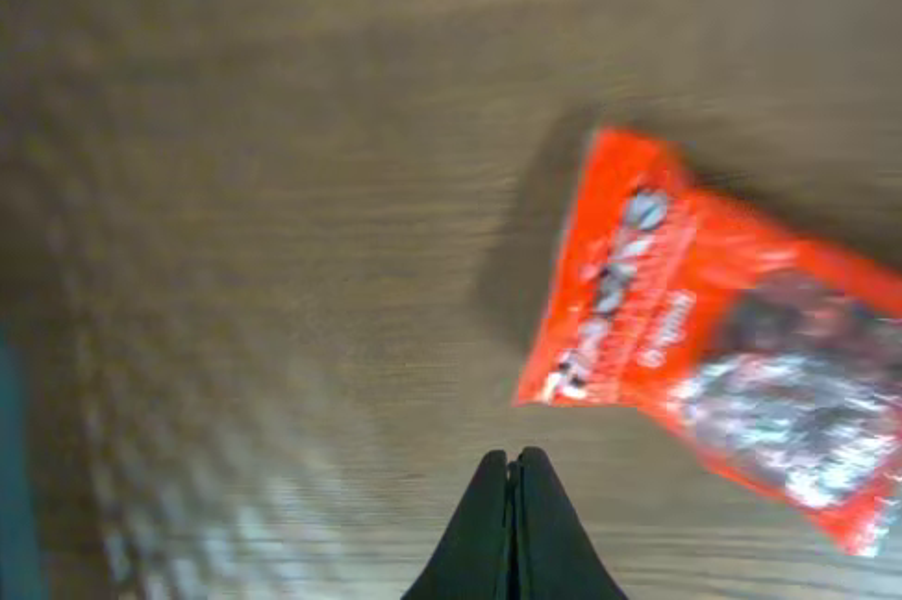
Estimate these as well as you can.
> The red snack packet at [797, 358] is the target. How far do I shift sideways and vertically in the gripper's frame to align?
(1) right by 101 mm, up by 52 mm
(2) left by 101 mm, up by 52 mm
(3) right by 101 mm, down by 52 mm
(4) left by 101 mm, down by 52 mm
(3)
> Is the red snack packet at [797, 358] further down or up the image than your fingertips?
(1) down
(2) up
(2)
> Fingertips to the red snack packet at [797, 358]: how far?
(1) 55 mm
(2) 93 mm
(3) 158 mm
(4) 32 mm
(3)
